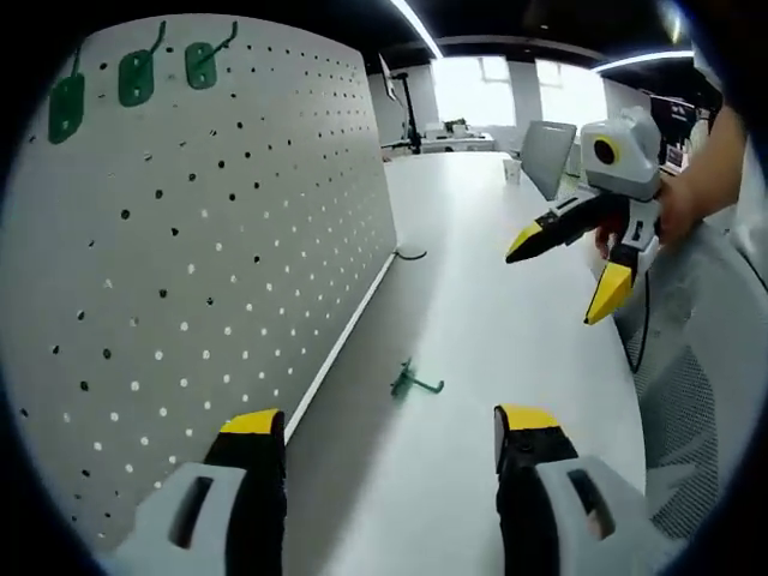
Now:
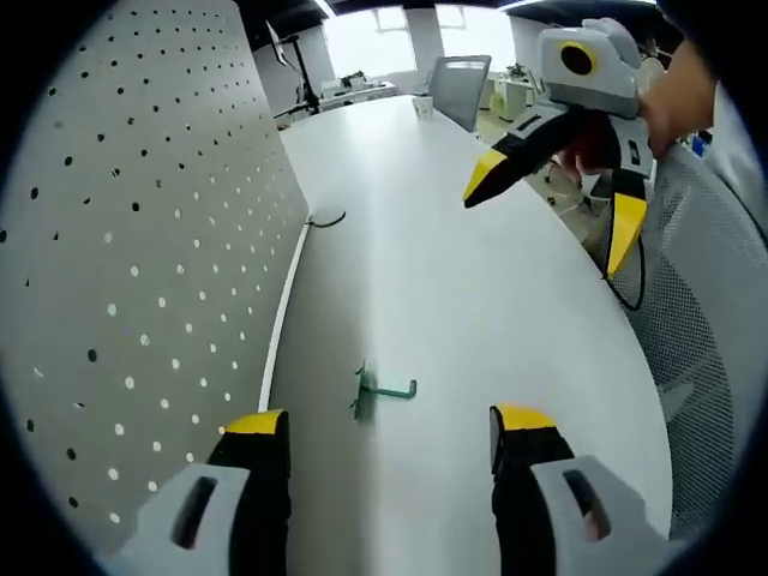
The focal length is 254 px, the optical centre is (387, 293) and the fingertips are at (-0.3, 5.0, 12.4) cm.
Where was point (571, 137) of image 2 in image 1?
[601, 217]
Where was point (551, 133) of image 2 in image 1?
[580, 212]
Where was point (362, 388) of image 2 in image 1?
[403, 375]
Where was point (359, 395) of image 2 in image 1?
[399, 379]
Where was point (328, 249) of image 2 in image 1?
[406, 277]
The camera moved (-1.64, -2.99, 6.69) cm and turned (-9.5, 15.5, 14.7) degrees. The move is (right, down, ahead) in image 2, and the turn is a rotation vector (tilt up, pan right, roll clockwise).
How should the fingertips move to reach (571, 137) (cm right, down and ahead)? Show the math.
Same point in image 1: (601, 217)
Lens distortion: large, but it mostly cancels out here
Without the rotation = (601, 217) rotated by (9.5, -15.5, -14.7) degrees = (487, 144)
Shift in x = 487 − 571 = -84 px
Pixels from centre = 487 − 387 = 100 px
Depth = (focal length × move right − pixels from centre × move ahead) ÷ shift = (254 × (-1.64) − 100 × 6.69) ÷ (-84) = (-416.56 − 669) ÷ (-84) = -1085.56 ÷ (-84) = 12.9 cm
Right of the camera ≈ 14.3 cm
Down from the camera ≈ -12.1 cm
From the fingertips = (right, down, depth) − fingertips = (14.3, -12.1, 12.9) − (-0.3, 5.0, 12.4) = (14.6, -17.1, 0.5) cm
Between the fingers? no
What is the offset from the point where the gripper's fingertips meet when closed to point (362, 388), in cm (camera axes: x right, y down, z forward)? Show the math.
Same point in image 1: (403, 375)
Lens distortion: small
Without the rotation = (403, 375) rotated by (9.5, -15.5, -14.7) degrees = (349, 333)
Shift in y = 333 − 388 = -55 px
Pixels from centre = 333 − 293 = 40 px
Depth = (focal length × move down − pixels from centre × move ahead) ÷ shift = (254 × (-2.99) − 40 × 6.69) ÷ (-55) = (-759.46 − 267.6) ÷ (-55) = -1027.06 ÷ (-55) = 18.7 cm
Right of the camera ≈ -1.9 cm
Down from the camera ≈ 7.4 cm
From the fingertips = (right, down, depth) − fingertips = (-1.9, 7.4, 18.7) − (-0.3, 5.0, 12.4) = (-1.6, 2.4, 6.3) cm
Between the fingers? no
